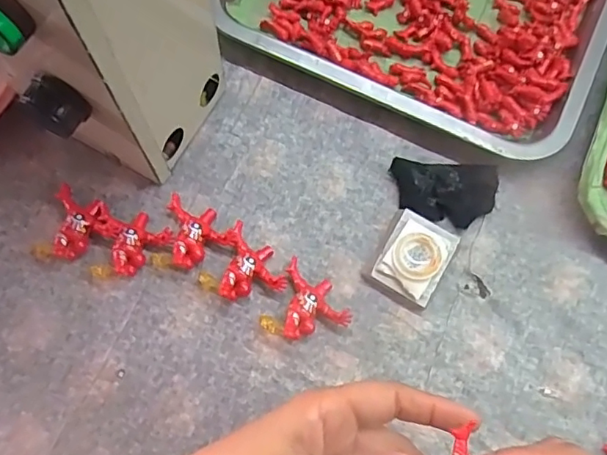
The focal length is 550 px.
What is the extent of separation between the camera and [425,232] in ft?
1.095

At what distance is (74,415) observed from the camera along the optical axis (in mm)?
309

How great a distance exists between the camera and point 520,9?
39.3 centimetres

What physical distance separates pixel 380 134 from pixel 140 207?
16.4 centimetres

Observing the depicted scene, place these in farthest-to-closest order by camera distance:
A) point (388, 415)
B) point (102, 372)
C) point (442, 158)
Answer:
point (442, 158) → point (102, 372) → point (388, 415)

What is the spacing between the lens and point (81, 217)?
0.335 meters

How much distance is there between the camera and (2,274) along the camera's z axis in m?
0.332

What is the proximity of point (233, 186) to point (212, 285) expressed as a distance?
2.68 inches

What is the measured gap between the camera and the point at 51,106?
0.274 meters

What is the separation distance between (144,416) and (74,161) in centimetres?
16.8

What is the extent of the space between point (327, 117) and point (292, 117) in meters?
0.024

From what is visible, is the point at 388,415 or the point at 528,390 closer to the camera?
the point at 388,415

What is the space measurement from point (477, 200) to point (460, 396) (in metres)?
0.121

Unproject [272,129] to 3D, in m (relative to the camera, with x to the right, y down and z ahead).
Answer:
(-0.021, -0.066, 0.370)

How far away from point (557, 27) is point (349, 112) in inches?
6.29

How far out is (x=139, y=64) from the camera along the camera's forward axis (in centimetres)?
25.9

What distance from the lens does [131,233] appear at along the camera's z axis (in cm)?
33.2

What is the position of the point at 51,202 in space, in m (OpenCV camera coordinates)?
(-0.161, -0.016, 0.349)

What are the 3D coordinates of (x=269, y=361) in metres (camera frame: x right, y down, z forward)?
(-0.020, 0.079, 0.324)

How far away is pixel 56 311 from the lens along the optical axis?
0.328 m

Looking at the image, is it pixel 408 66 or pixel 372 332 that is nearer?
pixel 372 332

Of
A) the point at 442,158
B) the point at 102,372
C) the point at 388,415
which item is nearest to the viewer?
the point at 388,415

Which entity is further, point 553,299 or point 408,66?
point 408,66
